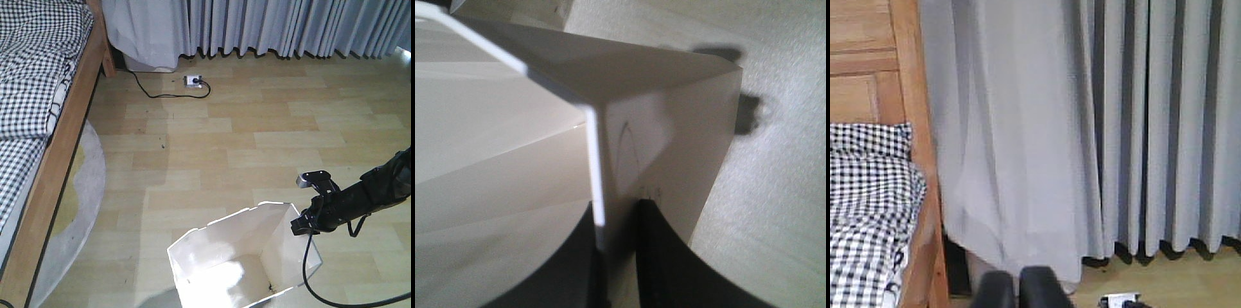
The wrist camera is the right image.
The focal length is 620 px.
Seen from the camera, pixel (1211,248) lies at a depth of 6.8 feet.
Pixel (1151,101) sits 6.2 feet from the camera.
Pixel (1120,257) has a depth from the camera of 7.0 feet.
